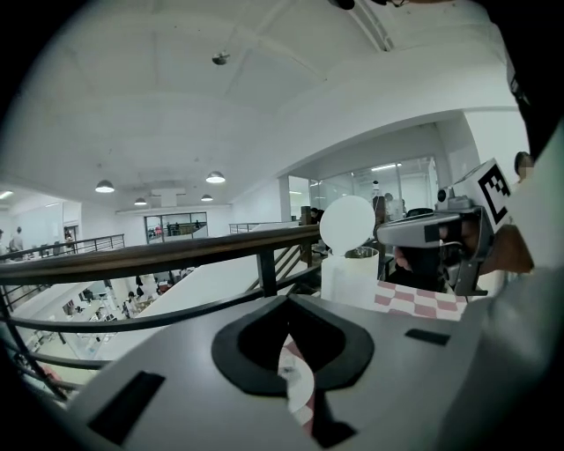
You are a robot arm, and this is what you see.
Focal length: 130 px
Operator: Depth to the kettle at pixel (352,279), please.
Robot: ~0.9 feet
Operator: How long would a straight line from the surface at (279,188) to the kettle at pixel (352,279) be?
Robot: ~11.1 feet
Operator: Quick one: depth of the surface at (393,174)?
Robot: ~8.6 feet
Operator: Checking: how far is the surface at (387,123) from the surface at (260,192)?
Robot: ~12.1 feet
